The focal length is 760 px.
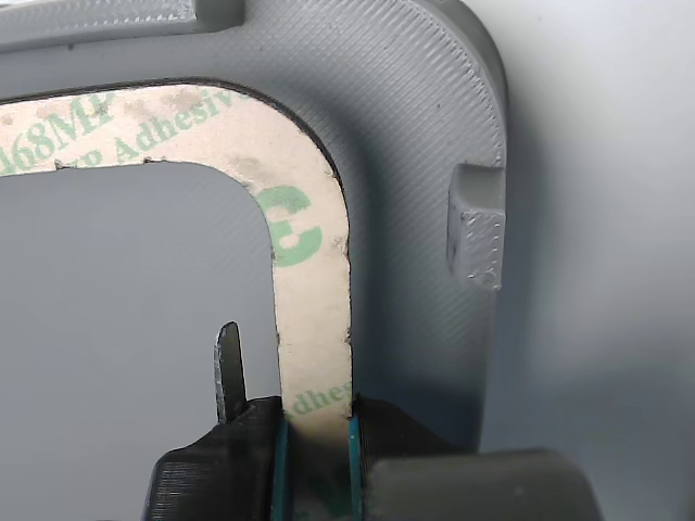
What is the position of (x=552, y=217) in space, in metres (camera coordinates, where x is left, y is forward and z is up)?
(-0.047, 0.176, 0.015)

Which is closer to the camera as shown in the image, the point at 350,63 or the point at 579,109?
the point at 350,63

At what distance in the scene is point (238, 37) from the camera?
121 mm

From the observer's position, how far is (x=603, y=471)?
208 mm

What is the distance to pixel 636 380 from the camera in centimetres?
19.2

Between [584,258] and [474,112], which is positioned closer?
[474,112]

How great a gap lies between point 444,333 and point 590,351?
0.227ft

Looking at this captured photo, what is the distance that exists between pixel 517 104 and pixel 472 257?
7.0 cm

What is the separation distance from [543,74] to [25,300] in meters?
0.130

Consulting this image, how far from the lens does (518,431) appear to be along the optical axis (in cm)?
20.8

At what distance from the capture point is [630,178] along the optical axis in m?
0.168

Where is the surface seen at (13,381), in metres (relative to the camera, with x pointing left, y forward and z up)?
(0.088, 0.169, -0.026)

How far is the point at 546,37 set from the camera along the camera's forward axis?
0.157 m

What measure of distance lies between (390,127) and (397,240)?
0.069 ft

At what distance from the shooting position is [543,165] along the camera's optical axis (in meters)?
0.171

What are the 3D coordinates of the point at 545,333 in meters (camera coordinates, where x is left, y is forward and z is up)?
(-0.049, 0.192, -0.015)

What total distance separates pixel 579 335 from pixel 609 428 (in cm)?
3.3

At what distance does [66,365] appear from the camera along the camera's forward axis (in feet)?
0.540

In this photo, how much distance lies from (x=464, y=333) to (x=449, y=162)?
0.033 metres

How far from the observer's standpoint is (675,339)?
0.606ft

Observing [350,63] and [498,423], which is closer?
[350,63]
